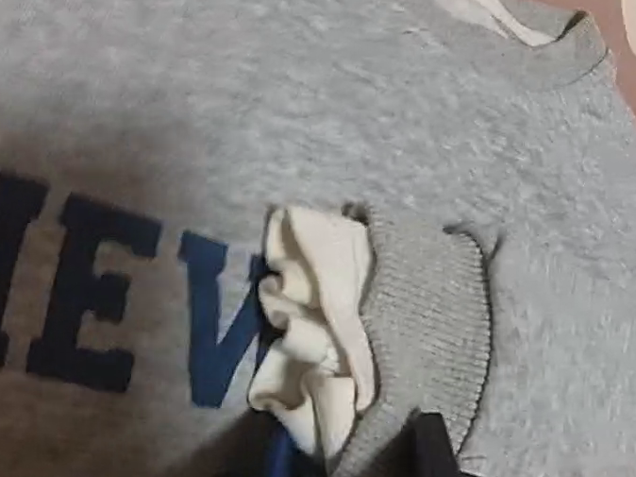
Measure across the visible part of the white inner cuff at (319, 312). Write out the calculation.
True size ~ 5.2 cm
Endpoints: (306, 453), (329, 213)
Size in the image = sqrt((329 - 306)**2 + (453 - 213)**2) = 241 px
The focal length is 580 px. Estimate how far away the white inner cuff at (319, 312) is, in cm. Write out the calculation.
Depth = focal length * true size / size in the image = 580 * 5.2 / 241 = 12.5 cm
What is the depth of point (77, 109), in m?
0.096
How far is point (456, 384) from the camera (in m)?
0.136
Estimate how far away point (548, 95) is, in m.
0.196
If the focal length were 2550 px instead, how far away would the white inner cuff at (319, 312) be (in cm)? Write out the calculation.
Depth = focal length * true size / size in the image = 2550 * 5.2 / 241 = 55.0 cm
